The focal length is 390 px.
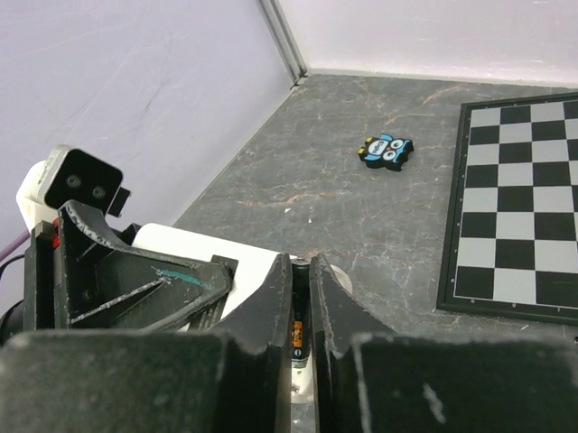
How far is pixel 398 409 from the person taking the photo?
0.100 ft

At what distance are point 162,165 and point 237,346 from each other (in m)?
0.709

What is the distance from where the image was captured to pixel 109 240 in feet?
0.674

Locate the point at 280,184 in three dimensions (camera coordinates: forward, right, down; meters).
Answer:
(0.623, -0.013, -0.051)

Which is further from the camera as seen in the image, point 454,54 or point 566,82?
point 454,54

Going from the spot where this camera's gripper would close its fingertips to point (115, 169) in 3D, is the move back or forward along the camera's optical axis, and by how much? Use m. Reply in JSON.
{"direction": "forward", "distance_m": 0.125}

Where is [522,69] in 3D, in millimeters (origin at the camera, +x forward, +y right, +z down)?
(558, 345, -218)

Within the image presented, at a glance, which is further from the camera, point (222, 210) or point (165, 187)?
point (165, 187)

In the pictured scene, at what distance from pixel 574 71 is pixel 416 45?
23.6 centimetres

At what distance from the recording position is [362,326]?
0.081m

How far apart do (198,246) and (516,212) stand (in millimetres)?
357

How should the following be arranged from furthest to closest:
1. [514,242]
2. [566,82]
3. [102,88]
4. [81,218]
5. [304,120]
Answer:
[304,120]
[102,88]
[566,82]
[514,242]
[81,218]

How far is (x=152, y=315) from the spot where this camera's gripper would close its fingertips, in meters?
0.079

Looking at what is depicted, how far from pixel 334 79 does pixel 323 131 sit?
6.03 inches

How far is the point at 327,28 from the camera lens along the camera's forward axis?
73.5 centimetres

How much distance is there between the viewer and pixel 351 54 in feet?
2.445

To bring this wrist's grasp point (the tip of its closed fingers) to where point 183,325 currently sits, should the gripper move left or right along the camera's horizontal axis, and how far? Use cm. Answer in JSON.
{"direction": "left", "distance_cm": 5.2}

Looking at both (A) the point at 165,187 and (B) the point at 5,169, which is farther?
(A) the point at 165,187

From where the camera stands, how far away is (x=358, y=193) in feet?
1.782

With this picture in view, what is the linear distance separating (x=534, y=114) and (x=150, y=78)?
1.878 ft

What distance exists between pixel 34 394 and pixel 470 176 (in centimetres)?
49.3

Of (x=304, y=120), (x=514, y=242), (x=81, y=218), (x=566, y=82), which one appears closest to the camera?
(x=81, y=218)

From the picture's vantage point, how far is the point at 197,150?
29.50 inches

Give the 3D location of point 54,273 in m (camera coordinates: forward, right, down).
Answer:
(0.212, -0.125, 0.031)

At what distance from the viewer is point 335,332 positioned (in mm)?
76

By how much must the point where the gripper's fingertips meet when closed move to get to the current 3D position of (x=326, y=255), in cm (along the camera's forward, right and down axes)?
(34.8, 4.3, 3.3)

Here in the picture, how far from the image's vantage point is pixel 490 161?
0.460m
